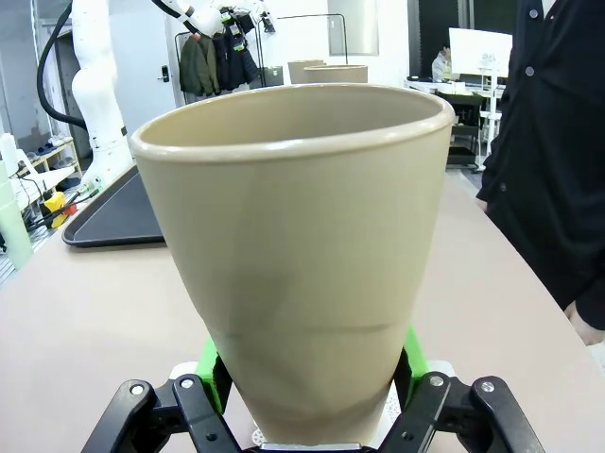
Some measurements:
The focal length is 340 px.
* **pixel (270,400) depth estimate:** 10 cm
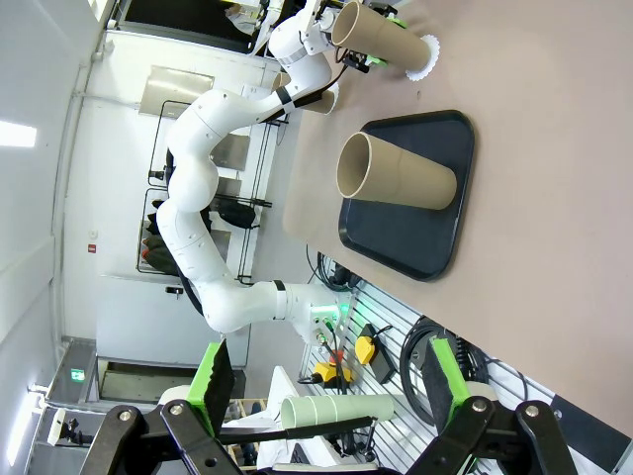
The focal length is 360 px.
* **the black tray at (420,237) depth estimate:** 55 cm
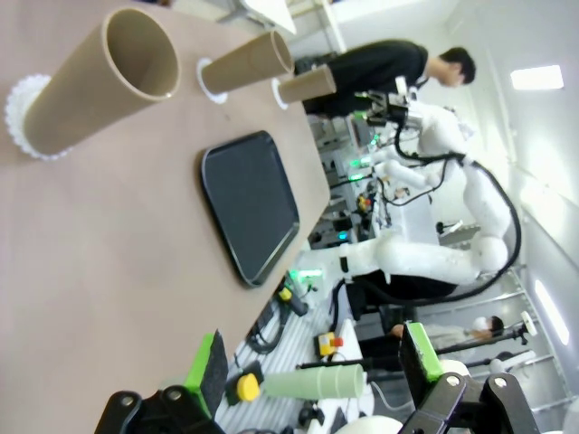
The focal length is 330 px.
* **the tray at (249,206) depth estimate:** 64 cm
